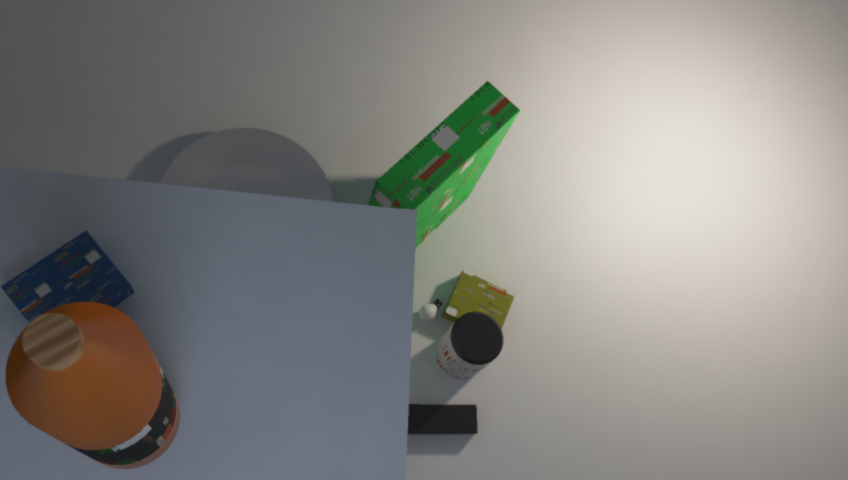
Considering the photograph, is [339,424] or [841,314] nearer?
[339,424]

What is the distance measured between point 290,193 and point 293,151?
0.066m

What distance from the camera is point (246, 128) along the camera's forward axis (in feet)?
4.158

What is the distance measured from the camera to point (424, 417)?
1167 millimetres

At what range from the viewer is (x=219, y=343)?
2.596 feet

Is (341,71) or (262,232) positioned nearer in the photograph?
(262,232)

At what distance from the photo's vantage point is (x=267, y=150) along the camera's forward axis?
1.271 meters

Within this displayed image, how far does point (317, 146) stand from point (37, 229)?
56.1 centimetres

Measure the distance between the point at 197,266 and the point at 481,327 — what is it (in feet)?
1.469

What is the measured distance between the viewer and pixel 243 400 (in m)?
0.777

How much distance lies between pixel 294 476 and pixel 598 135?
0.858 meters

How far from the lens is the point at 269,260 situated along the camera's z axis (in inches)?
32.61

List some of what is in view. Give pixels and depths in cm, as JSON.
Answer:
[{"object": "box", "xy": [447, 161], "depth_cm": 101.0}]

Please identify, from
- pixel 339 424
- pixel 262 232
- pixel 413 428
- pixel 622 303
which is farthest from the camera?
pixel 622 303

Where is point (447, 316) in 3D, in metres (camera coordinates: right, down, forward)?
(0.035, 0.113, 1.230)

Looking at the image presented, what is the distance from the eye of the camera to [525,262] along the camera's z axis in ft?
4.263

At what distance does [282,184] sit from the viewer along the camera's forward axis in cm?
126.5

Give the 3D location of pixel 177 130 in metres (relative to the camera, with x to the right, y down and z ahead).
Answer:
(-0.375, -0.167, 1.268)
